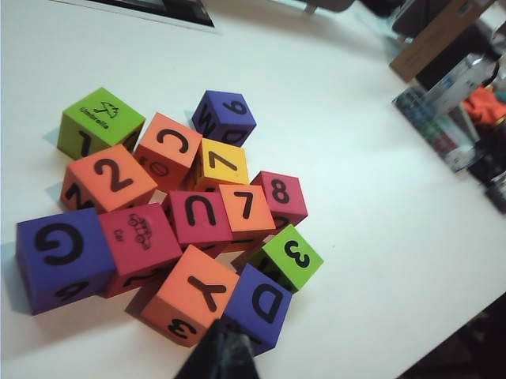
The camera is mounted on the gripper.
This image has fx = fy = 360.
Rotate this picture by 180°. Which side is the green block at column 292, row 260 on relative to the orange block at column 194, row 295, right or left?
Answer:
left
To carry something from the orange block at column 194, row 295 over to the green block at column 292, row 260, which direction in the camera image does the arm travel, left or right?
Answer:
right
